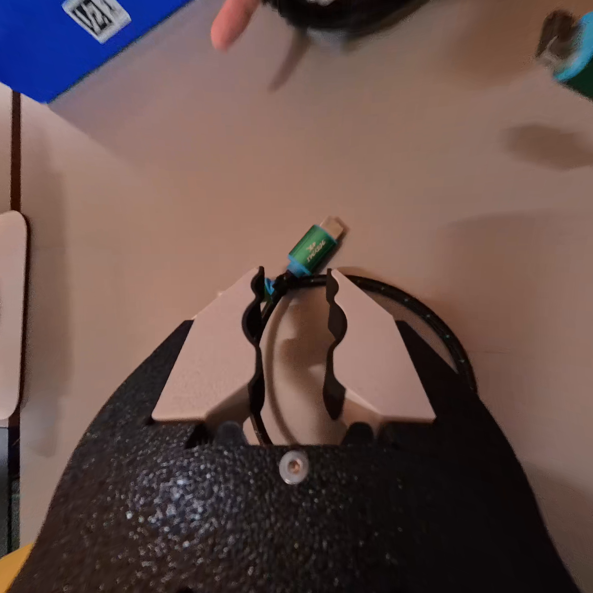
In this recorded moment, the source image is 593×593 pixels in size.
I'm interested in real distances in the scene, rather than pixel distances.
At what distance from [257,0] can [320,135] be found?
0.07 m

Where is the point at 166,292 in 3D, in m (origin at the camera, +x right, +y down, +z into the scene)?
(-0.109, -0.003, 0.208)

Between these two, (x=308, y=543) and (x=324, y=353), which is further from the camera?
(x=324, y=353)

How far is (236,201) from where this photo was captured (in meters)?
0.19

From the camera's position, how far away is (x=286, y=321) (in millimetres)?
172

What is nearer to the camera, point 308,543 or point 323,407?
point 308,543

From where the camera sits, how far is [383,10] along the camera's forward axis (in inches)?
6.00

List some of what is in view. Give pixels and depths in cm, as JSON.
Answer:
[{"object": "green HDMI plug", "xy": [316, 248], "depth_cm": 15.4}, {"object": "blue box", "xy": [64, 41], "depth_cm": 22.5}]

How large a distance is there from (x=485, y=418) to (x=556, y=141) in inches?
6.18

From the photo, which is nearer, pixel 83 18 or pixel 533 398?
pixel 533 398

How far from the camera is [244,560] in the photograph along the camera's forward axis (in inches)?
1.54

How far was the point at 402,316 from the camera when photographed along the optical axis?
148mm

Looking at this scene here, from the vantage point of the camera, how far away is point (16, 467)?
0.27 metres

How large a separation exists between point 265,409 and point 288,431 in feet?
0.07

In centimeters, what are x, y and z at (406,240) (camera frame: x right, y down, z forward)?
(6.7, -3.4, 15.1)

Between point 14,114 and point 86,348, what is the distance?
1.020 feet

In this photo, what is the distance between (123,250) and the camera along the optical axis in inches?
8.94

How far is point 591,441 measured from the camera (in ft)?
0.39
